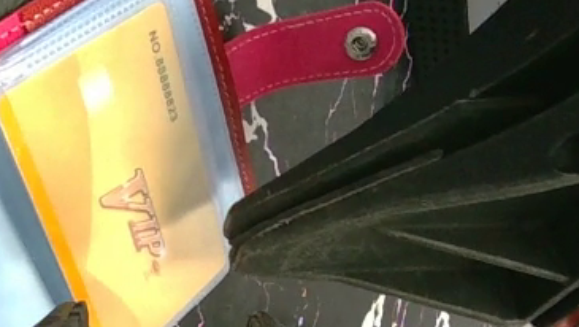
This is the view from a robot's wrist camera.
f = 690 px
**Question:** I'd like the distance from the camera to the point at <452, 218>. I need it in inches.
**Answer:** Roughly 6.7 inches.

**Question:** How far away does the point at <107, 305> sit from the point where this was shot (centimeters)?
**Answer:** Looks like 17.3 centimeters.

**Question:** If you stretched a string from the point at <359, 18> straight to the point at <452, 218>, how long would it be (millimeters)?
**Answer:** Close to 63 millimeters.

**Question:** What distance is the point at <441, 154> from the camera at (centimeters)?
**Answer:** Somewhere near 16.0 centimeters.

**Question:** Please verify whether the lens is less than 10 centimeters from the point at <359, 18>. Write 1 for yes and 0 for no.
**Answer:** 0

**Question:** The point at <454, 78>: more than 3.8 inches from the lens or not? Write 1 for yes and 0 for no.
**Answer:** 1

